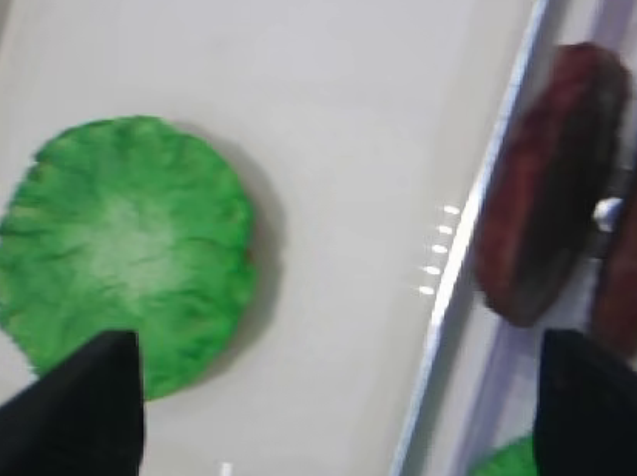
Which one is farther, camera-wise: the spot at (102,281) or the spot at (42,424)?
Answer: Of the spot at (102,281) and the spot at (42,424), the one sitting further away is the spot at (102,281).
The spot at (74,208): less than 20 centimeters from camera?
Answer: no
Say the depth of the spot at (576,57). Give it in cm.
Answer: The spot at (576,57) sits 20.3 centimeters from the camera.
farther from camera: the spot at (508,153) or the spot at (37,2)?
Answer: Comparing the spot at (508,153) with the spot at (37,2), the object at greater depth is the spot at (37,2).
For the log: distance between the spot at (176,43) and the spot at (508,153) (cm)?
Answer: The spot at (176,43) and the spot at (508,153) sit about 18.5 centimeters from each other.
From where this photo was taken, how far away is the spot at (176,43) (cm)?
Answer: The distance between the lens and the spot at (176,43) is 33.4 centimeters.
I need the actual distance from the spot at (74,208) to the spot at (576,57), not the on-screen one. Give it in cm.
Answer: A straight line from the spot at (74,208) to the spot at (576,57) would be 21.2 centimeters long.
